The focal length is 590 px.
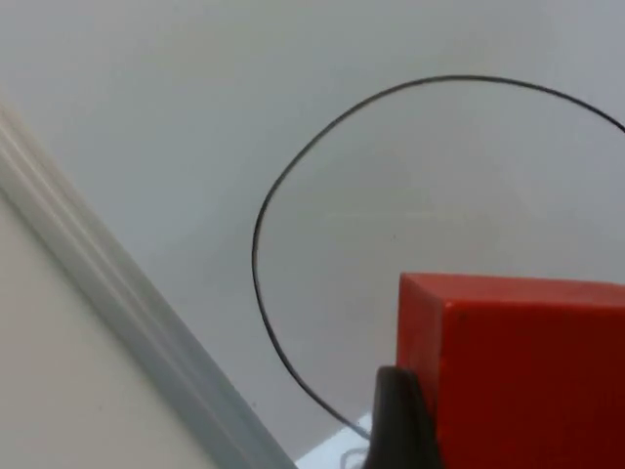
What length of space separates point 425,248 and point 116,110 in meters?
0.099

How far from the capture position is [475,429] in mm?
97

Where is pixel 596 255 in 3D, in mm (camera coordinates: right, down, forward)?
(81, 1, 171)

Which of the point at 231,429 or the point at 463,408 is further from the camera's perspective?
the point at 231,429

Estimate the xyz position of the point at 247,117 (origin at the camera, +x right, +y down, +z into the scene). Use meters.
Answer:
(-0.019, -0.040, 0.176)

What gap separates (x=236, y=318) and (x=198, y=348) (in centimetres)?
1.4

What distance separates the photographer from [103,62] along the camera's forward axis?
177 mm

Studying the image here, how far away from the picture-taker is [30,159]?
17.6cm

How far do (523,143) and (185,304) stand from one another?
0.357 feet

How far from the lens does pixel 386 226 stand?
0.568 ft

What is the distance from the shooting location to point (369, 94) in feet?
0.571

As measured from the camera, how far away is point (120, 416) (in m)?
0.181

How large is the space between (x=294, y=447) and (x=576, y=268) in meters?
0.096

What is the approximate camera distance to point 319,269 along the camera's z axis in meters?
0.174

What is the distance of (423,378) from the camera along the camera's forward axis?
10.6cm

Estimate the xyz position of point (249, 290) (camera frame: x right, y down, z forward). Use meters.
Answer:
(-0.018, 0.011, 0.175)

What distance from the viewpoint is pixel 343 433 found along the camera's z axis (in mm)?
174

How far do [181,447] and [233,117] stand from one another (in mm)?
100

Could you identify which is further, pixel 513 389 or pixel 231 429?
pixel 231 429

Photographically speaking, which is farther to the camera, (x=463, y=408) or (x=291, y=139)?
(x=291, y=139)

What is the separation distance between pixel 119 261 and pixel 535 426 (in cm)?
12.5
